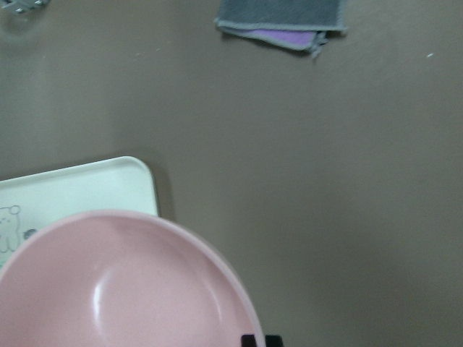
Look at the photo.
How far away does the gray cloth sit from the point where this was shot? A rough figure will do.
Estimated at 34 cm.
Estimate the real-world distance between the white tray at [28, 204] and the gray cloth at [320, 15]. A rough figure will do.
It's about 44 cm.
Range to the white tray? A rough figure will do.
The camera is 46 cm from the white tray.
